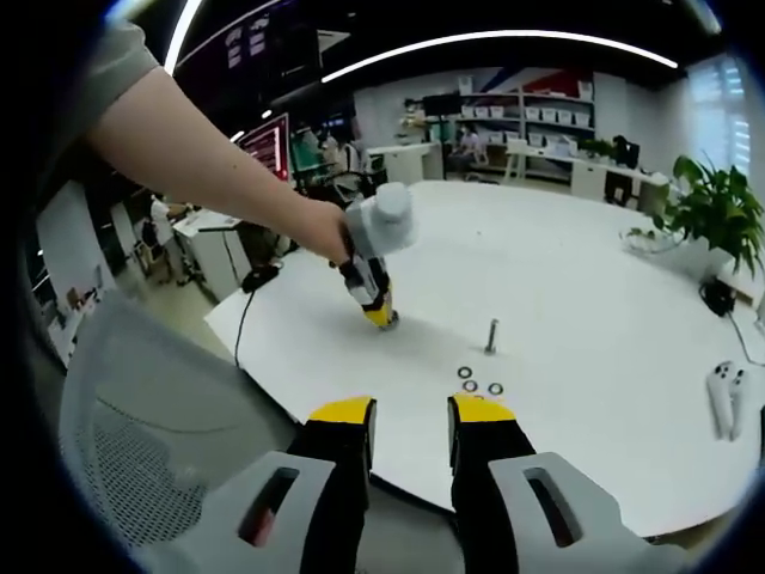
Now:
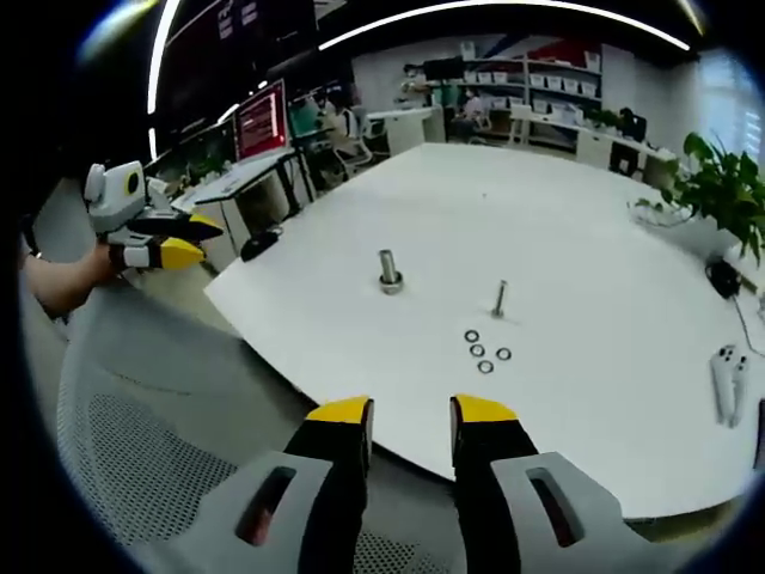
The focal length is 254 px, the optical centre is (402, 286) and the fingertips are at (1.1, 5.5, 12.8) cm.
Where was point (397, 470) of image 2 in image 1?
[396, 502]
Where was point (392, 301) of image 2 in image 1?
[388, 338]
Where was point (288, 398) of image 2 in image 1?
[288, 429]
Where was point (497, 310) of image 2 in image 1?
[490, 347]
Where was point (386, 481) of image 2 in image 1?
[386, 511]
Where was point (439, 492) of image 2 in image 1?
[436, 520]
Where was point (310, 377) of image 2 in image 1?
[309, 409]
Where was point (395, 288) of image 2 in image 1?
[391, 326]
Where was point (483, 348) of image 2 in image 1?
[476, 384]
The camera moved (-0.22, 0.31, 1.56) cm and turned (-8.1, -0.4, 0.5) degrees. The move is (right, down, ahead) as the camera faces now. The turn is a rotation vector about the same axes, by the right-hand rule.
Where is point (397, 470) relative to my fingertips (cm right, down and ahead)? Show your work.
Same point in image 1: (396, 502)
Lens distortion: too large to triangulate
Depth by eye ≈ 20.5 cm
Right of the camera ≈ -0.5 cm
Down from the camera ≈ 18.5 cm
Offset = (right, down, depth) − fingertips = (-0.5, 18.5, 20.5) − (1.1, 5.5, 12.8) = (-1.6, 13.0, 7.7) cm
Would the fingertips close on that exact spot? no
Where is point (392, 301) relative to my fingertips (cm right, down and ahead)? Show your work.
Same point in image 1: (388, 338)
Lens distortion: small
Without the rotation = (388, 338) rotated by (8.1, 0.4, -0.5) degrees = (390, 301)
Disparity in x = 390 − 392 = -2 px, too small to triangulate
Depth by eye ≈ 37.6 cm
Right of the camera = (x − centre x) × depth ÷ focal length = (392 − 402) × 37.6 ÷ 254 = -1.5 cm
Down from the camera = (y − centre y) × depth ÷ focal length = (301 − 286) × 37.6 ÷ 254 = 2.2 cm
Offset = (right, down, depth) − fingertips = (-1.5, 2.2, 37.6) − (1.1, 5.5, 12.8) = (-2.6, -3.3, 24.8) cm
Would the fingertips close on that exact spot? no
